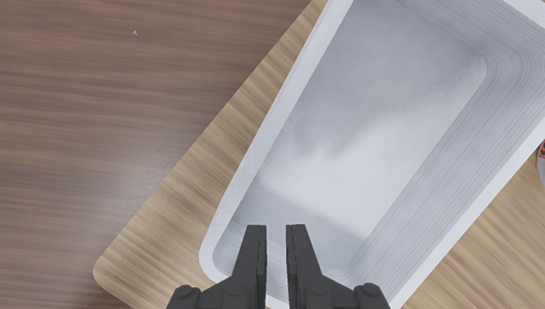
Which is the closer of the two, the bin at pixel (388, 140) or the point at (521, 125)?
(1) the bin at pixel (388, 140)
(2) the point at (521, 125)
(2) the point at (521, 125)
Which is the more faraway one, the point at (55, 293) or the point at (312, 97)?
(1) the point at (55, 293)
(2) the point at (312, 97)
(1) the point at (55, 293)
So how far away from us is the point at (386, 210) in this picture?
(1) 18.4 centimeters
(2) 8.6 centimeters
(1) 18.4 centimeters
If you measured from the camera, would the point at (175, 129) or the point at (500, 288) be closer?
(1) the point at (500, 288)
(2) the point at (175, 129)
(2) the point at (175, 129)
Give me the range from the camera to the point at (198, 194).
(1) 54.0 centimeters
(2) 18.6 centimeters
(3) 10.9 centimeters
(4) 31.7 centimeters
(2) 18.6 centimeters
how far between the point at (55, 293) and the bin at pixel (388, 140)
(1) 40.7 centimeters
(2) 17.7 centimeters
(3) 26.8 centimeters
(3) 26.8 centimeters
